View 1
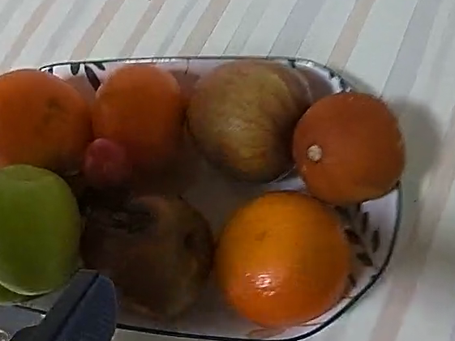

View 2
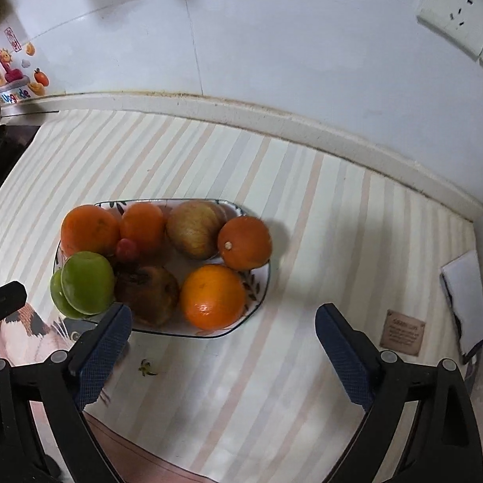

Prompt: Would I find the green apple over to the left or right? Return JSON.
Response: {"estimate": "left"}

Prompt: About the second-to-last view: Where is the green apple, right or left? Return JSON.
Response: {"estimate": "left"}

